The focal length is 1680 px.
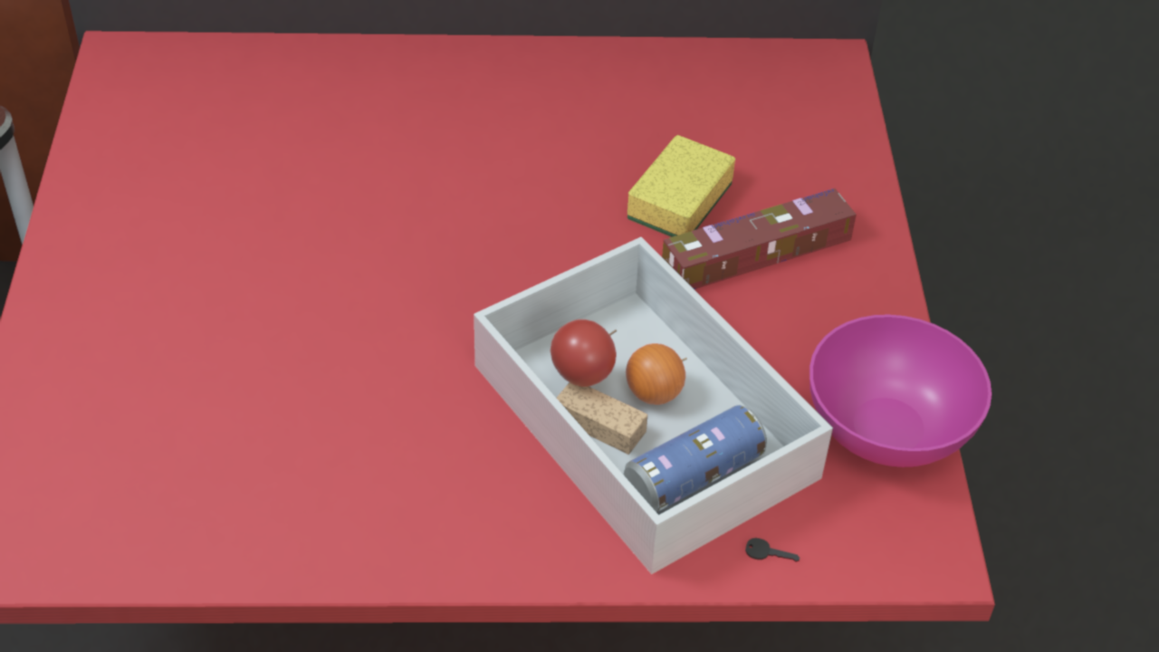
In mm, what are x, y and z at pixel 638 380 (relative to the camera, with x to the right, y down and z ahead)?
(57, 53, 1611)

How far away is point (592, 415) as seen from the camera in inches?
62.92

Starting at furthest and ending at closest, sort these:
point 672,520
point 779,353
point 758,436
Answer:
point 779,353
point 758,436
point 672,520

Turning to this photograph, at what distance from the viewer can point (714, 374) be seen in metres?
1.674

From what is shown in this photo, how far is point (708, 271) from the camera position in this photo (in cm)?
174.8

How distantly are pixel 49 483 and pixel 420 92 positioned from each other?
661 millimetres

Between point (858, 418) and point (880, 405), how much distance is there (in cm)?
3.0

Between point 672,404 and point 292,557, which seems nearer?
point 292,557

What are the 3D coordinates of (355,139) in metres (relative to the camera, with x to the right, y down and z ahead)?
(-0.255, -0.212, 1.907)

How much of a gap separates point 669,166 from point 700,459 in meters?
0.418

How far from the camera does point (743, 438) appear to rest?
1.559 m

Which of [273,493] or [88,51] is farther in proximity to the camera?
[88,51]

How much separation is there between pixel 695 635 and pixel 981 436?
1.840 ft

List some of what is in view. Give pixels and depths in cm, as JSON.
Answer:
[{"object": "key", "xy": [766, 551], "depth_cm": 152.9}, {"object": "box", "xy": [760, 238], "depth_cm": 175.8}]

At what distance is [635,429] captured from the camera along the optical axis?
1.587m

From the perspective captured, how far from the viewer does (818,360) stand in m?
1.620

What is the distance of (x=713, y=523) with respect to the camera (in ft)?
4.990

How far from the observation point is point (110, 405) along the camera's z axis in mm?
1628
